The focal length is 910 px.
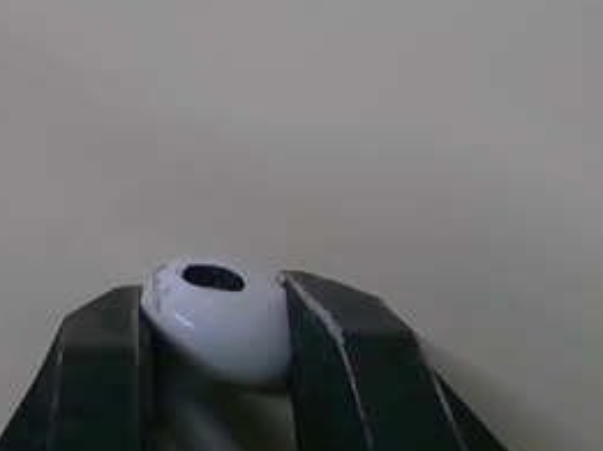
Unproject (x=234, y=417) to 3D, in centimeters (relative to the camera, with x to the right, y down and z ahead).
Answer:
(-0.7, 2.0, 9.3)

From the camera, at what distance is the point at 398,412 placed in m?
0.072

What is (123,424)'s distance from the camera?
0.068 meters

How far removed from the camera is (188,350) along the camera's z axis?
89mm

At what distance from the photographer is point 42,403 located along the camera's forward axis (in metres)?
0.070

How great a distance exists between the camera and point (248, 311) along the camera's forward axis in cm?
9.1

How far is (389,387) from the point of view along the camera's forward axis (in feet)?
0.243

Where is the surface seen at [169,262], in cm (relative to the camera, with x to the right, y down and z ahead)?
(-1.5, 0.4, 10.3)

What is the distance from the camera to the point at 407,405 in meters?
0.073

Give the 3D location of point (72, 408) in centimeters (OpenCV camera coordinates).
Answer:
(-1.8, 1.5, 6.9)

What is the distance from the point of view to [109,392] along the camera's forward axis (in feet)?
0.231

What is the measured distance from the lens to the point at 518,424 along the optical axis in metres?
0.103
